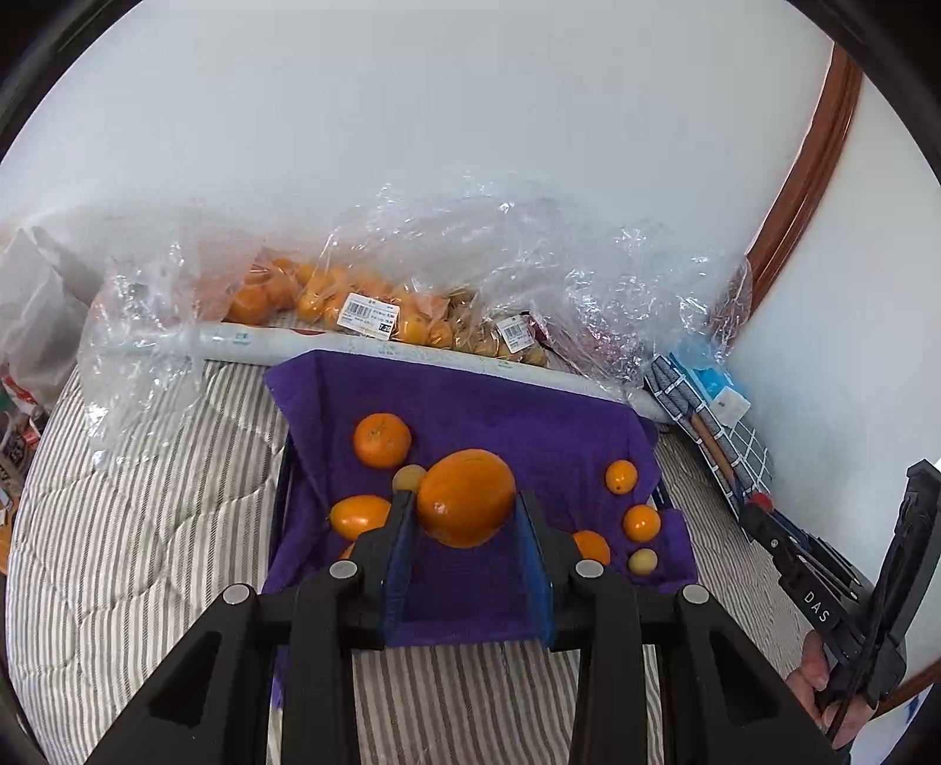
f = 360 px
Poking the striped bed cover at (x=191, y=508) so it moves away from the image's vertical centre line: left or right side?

right

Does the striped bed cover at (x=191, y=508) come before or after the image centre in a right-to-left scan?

after

